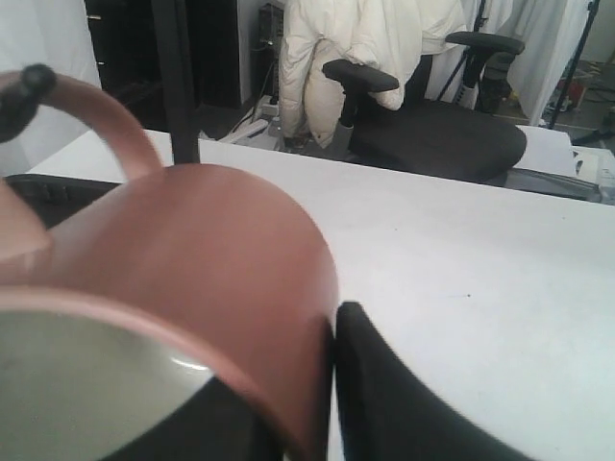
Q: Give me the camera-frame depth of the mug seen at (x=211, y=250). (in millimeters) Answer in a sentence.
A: The estimated depth of the mug seen at (x=211, y=250) from the camera is 94 mm.
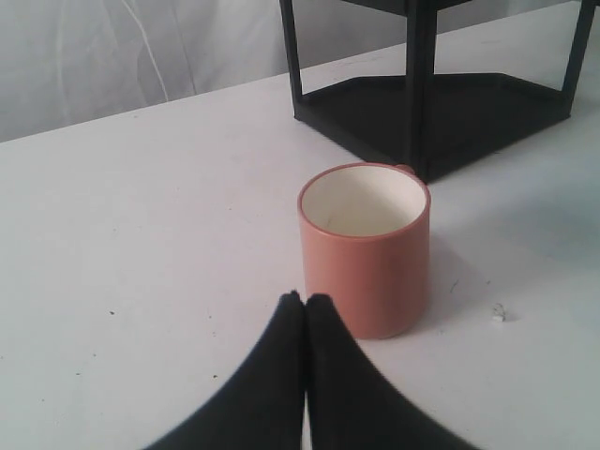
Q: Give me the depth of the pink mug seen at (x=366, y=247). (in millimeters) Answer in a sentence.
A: The estimated depth of the pink mug seen at (x=366, y=247) from the camera is 250 mm.
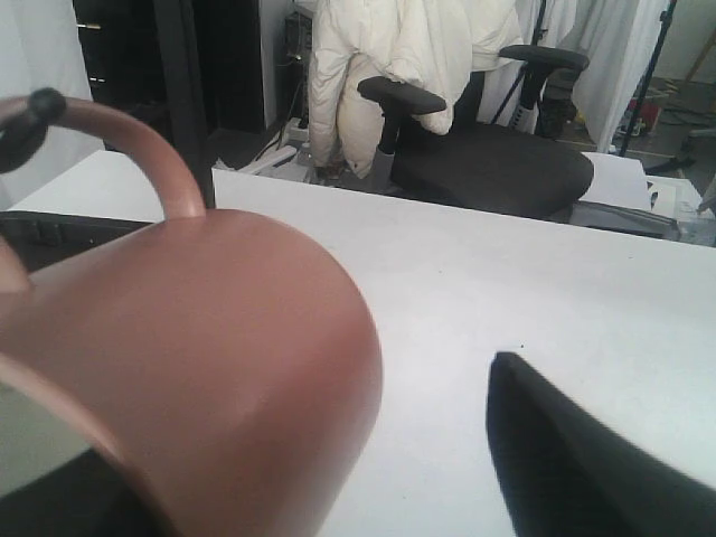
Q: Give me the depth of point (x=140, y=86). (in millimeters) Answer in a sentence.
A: The estimated depth of point (x=140, y=86) from the camera is 2236 mm.
